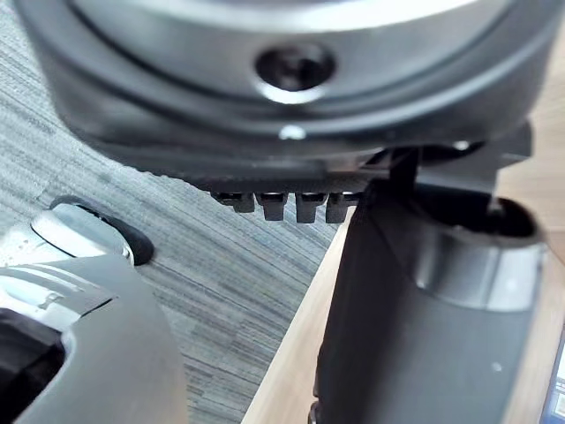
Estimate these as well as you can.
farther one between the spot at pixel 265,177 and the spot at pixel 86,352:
The spot at pixel 86,352.
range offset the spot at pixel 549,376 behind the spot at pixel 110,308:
18 centimeters.
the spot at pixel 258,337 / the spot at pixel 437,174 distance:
72 centimeters.
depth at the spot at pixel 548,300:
36 centimeters.
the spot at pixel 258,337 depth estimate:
69 centimeters.
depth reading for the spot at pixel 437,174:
5 centimeters.
